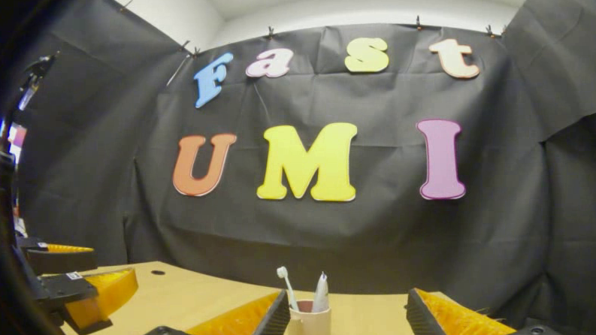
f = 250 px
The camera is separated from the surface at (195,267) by 864 millimeters.
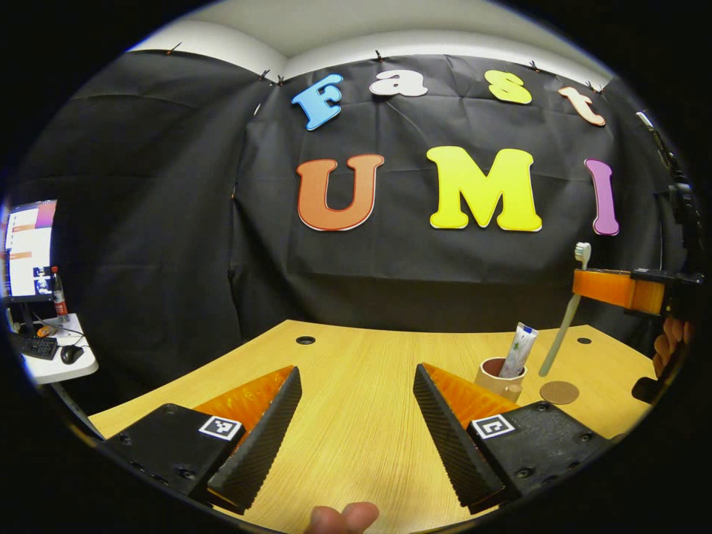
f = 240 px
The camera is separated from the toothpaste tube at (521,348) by 235 millimeters.
